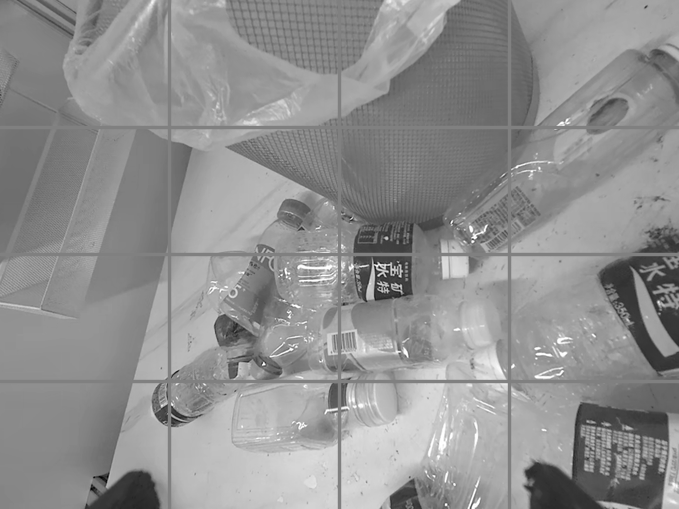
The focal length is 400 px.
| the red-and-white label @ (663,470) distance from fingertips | 19.2 centimetres |
